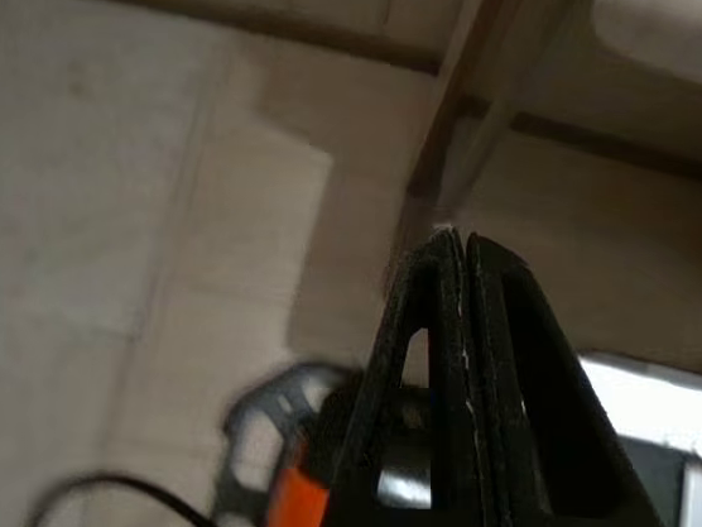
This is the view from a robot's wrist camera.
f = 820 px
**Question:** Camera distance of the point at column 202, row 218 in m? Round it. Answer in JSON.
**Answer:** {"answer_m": 1.2}

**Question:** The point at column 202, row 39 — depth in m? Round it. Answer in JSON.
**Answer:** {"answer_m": 1.2}

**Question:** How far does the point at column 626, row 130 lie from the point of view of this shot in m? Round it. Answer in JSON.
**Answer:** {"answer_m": 1.3}

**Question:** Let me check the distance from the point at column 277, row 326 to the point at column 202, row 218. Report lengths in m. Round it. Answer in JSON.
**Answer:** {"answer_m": 0.2}

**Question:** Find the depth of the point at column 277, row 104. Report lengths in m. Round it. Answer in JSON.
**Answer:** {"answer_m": 1.2}

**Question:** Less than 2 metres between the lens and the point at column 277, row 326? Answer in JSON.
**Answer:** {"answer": true}

